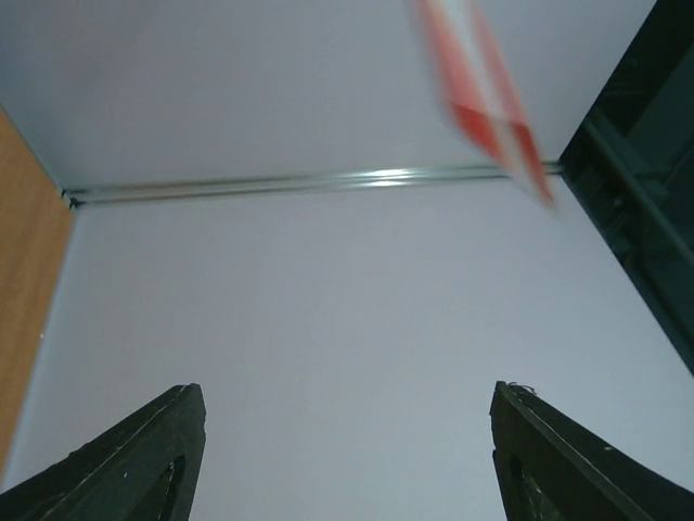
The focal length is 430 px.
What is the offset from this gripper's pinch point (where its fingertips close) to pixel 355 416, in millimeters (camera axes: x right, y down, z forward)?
(14, 178, 473)

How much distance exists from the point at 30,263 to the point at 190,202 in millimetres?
282

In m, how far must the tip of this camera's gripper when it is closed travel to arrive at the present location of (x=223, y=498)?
0.507

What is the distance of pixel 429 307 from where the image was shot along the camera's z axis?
669mm

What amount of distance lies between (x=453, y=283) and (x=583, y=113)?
43.5 cm

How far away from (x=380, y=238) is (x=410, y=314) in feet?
0.512

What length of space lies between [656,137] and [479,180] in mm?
2326

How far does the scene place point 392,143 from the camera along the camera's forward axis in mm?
773

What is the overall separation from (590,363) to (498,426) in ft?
2.080

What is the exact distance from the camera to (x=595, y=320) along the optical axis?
0.669m

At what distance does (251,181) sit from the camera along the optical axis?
79.3 centimetres

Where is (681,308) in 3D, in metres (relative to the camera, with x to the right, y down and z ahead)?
(1.948, 0.296, 2.432)

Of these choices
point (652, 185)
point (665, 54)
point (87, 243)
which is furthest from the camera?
point (652, 185)

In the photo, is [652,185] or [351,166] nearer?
[351,166]

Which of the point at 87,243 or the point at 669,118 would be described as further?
the point at 669,118

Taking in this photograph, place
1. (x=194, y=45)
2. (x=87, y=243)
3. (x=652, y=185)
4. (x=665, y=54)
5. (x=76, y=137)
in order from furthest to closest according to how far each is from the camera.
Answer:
(x=652, y=185)
(x=665, y=54)
(x=87, y=243)
(x=76, y=137)
(x=194, y=45)

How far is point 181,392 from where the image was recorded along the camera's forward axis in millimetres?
90

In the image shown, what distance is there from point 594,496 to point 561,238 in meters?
0.797

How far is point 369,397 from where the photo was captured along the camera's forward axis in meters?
0.582

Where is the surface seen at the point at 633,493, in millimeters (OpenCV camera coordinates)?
(37, 30, 54)

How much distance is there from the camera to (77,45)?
1.840 ft

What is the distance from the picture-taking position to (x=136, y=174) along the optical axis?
74.2 cm

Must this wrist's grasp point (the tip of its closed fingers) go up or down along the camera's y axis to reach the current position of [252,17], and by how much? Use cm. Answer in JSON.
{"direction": "up", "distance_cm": 35.3}

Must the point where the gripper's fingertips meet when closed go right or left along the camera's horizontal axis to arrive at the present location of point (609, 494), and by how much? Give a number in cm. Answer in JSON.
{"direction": "right", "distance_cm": 3.5}

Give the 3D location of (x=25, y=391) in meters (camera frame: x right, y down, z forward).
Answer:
(-0.410, 0.172, 0.543)

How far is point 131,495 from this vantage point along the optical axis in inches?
2.78

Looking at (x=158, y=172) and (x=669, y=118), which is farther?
(x=669, y=118)
